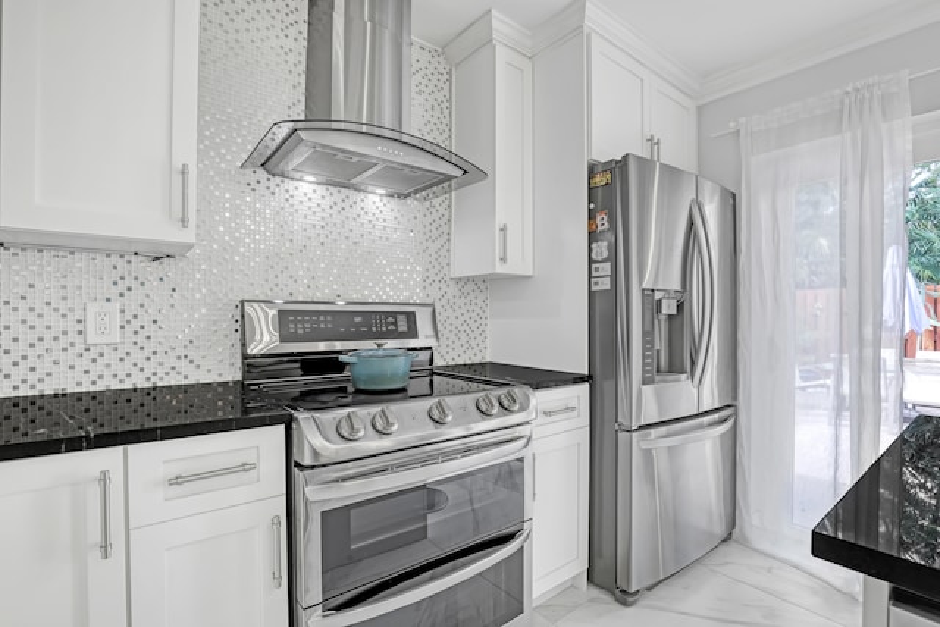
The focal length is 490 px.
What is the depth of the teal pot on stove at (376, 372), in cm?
176.6
